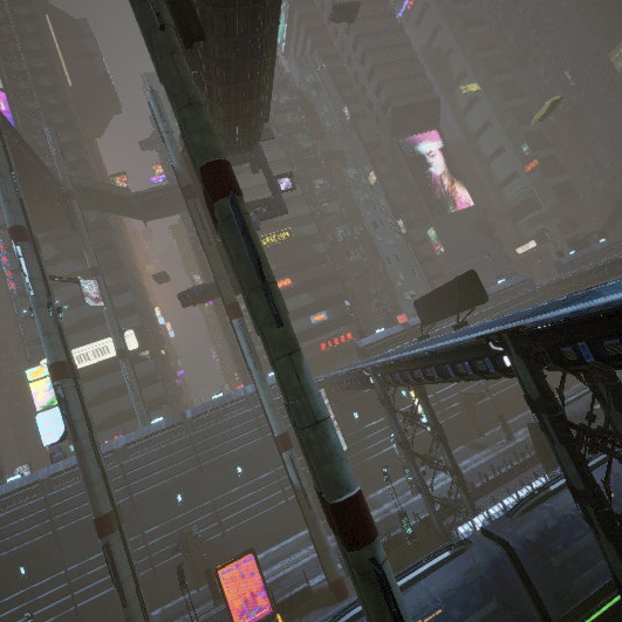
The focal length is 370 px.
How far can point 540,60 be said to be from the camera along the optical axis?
78.3 metres

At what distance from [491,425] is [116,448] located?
1464 inches

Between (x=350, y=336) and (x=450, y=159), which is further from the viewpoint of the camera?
(x=450, y=159)

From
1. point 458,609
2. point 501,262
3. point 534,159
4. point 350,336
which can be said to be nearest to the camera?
point 458,609

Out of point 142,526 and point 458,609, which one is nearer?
point 458,609

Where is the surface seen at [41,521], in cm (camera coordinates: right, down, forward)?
(-2186, 1713, 3092)

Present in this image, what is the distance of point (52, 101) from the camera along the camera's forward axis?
51.1m

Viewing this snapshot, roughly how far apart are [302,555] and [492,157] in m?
79.7

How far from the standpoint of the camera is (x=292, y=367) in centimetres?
914

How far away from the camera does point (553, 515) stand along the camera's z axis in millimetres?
15829

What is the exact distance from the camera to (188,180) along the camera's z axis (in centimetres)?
2628

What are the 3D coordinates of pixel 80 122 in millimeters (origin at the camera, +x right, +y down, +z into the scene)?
(-34807, -28481, 56936)

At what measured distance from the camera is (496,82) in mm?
74724

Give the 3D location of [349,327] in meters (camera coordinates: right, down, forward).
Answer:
(5.16, 2.18, 49.54)

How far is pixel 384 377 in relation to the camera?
23528 mm

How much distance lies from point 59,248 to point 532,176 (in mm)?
81763

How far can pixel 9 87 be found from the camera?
157 feet

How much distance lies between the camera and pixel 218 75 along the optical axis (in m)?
18.3

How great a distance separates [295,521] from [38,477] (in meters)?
22.4

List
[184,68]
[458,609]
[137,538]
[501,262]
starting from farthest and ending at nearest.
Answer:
[501,262] > [137,538] > [458,609] > [184,68]

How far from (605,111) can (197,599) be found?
338 feet

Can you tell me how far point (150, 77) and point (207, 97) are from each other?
44.3 meters

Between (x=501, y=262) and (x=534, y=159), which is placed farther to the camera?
(x=534, y=159)
